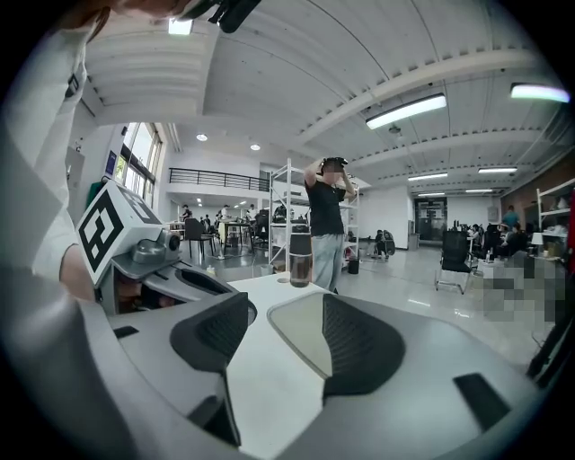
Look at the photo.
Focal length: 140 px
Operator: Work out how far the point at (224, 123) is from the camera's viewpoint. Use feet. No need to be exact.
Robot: 6 ft
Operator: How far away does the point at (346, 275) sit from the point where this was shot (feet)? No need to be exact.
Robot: 9 ft
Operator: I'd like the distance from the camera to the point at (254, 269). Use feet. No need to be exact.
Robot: 8 ft
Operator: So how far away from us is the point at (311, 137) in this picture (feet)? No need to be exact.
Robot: 8 ft
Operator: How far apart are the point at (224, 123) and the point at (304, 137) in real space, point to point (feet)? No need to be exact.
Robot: 5 ft
